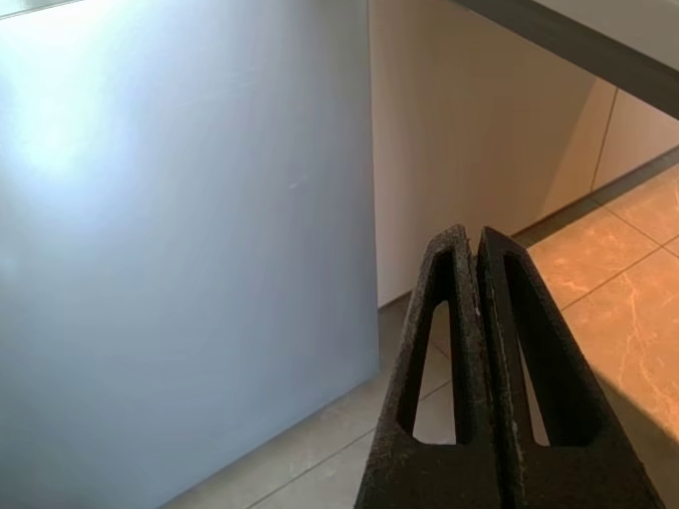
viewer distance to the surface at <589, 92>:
46.8 inches
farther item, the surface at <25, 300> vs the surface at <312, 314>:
the surface at <312, 314>
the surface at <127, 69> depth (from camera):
24.8 inches
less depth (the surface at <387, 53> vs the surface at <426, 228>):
the surface at <387, 53>
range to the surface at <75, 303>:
29.3 inches
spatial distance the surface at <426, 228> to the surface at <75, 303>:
23.1 inches
